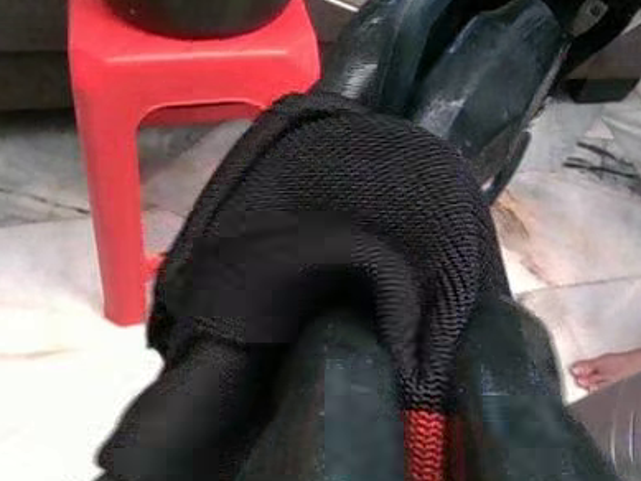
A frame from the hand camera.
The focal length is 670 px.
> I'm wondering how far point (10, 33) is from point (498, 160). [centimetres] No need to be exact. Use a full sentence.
Measured point to point, point (498, 160) and point (10, 33) are 99 centimetres apart.
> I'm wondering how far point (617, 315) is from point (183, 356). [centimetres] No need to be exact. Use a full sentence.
Measured point to point, point (183, 356) and point (617, 315) are 108 centimetres apart.
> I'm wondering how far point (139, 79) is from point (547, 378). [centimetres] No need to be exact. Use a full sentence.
Measured point to point, point (547, 378) and point (139, 79) are 71 centimetres apart.
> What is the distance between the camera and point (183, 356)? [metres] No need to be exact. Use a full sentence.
The camera is separated from point (183, 356) by 0.09 metres.
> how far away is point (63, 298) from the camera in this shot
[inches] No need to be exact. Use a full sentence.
Point (63, 298) has a depth from the camera of 37 inches.
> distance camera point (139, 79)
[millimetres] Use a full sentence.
The distance between the lens and point (139, 79) is 716 millimetres.
